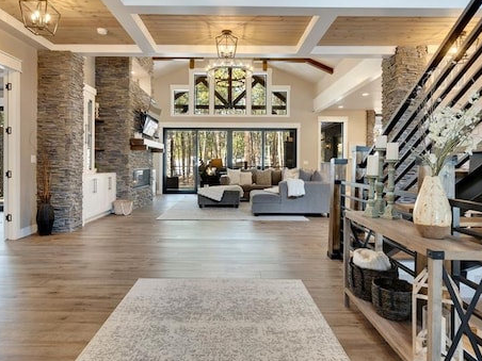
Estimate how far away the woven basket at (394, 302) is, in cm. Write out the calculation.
Opposite edges: (392, 277), (392, 320)
True size ≈ 26.4 cm
Size in pixels = 320 − 277 = 43 px
Focal length ≈ 340 px
Depth = focal length × true size / size in pixels = 340 × 26.4 / 43 = 208.7 cm
